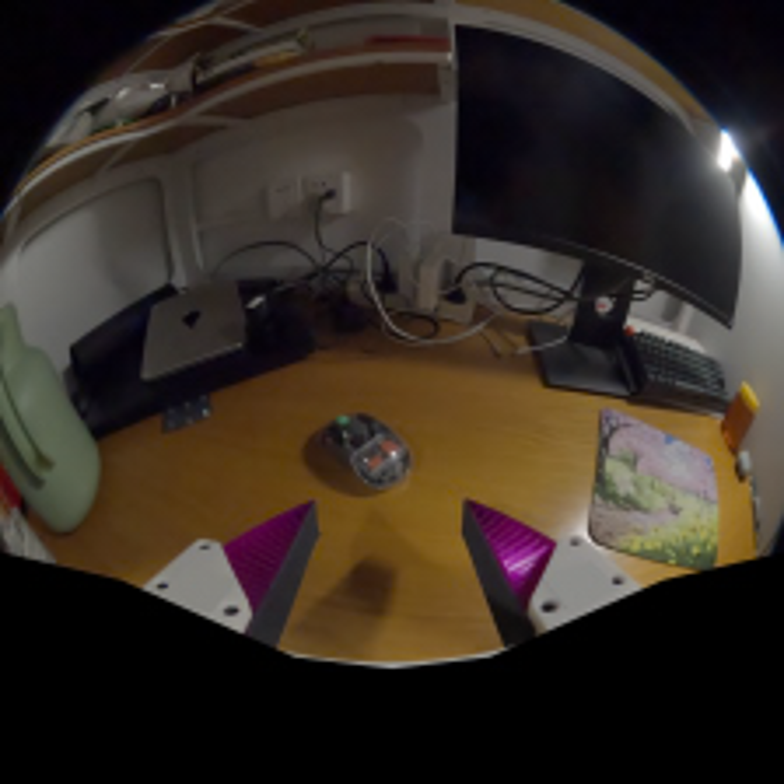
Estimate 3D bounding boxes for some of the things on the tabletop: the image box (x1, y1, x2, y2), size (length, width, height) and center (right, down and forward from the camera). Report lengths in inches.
transparent computer mouse: [322, 413, 413, 490]; [3.3, 2.0, 1.2]; [-0.9, 2.3, 11.3] in

